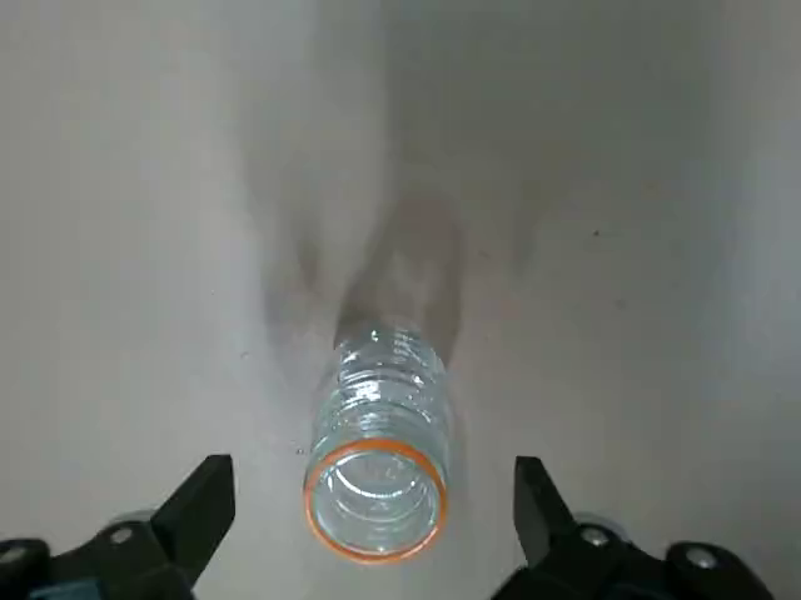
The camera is 8.6 inches above the table.
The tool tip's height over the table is 3.1 inches.
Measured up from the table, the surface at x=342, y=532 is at 3.5 inches.
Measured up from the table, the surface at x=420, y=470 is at 3.3 inches.
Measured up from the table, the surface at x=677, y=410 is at 0.0 inches.
